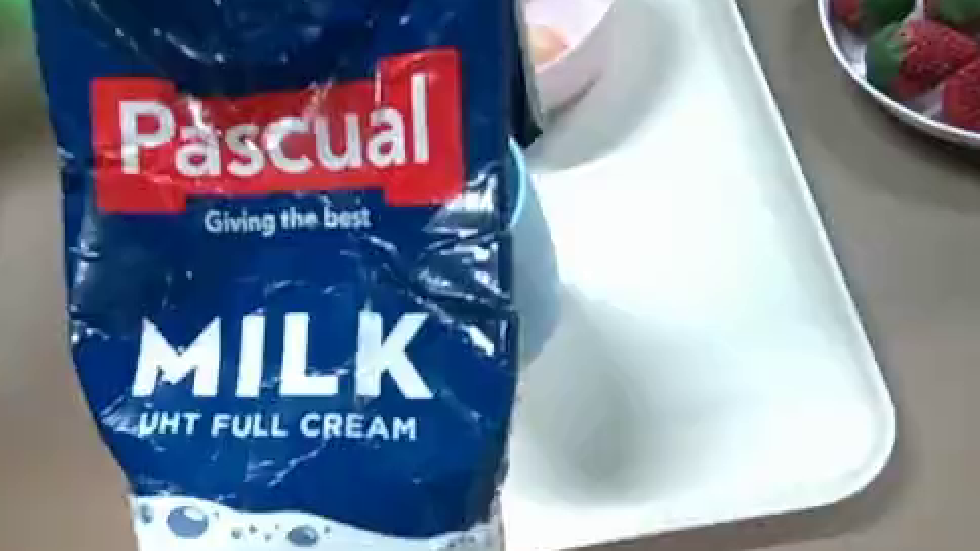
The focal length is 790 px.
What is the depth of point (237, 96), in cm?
9.5
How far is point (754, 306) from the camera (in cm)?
32.9
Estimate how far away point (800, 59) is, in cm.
36.8
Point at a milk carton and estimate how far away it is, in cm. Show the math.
Pixel: (300, 270)
Edges: (75, 367), (516, 344)
Apparent size = sqrt((516 - 75)^2 + (367 - 344)^2) = 442 px
Physical size ≈ 5.5 cm
Depth = focal length * physical size / apparent size = 790 * 5.5 / 442 = 9.8 cm
